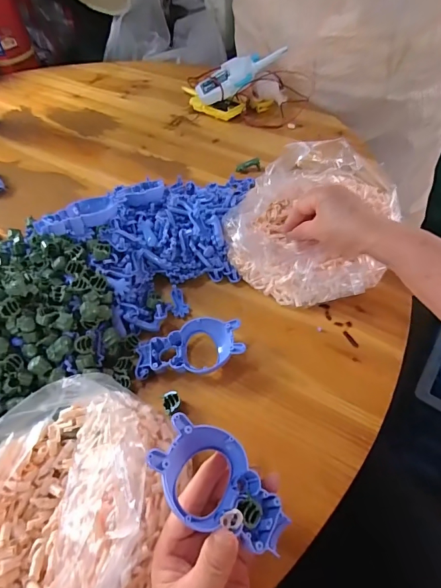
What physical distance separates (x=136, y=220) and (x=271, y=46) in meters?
0.515

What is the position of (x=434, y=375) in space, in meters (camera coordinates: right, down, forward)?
(0.408, 0.155, 0.735)

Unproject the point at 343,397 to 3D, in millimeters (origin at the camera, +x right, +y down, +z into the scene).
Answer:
(118, 99, 369)

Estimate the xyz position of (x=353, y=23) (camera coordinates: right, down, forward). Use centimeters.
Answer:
(22.5, -45.8, 65.2)

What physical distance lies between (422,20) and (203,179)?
1.493 feet

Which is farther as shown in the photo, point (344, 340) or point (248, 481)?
point (344, 340)

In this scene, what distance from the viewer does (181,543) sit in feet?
0.840

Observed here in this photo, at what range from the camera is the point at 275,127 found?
27.10 inches

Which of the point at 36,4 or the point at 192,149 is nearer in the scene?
the point at 192,149

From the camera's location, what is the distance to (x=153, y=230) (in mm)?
456

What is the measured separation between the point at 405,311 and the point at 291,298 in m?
0.123

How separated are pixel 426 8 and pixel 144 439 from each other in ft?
2.526

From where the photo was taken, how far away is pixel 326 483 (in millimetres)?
318

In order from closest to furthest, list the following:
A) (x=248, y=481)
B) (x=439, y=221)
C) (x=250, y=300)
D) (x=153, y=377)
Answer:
(x=248, y=481), (x=153, y=377), (x=250, y=300), (x=439, y=221)

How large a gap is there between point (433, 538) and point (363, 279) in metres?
0.402

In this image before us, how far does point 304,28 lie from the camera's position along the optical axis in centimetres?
68.8

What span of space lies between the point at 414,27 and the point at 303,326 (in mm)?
578

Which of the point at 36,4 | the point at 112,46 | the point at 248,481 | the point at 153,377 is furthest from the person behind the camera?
the point at 36,4

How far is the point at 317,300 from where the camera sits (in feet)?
1.368

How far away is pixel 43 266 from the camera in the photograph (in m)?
0.427

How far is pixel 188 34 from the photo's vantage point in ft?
3.483

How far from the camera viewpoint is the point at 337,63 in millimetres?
687

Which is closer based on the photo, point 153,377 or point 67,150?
point 153,377
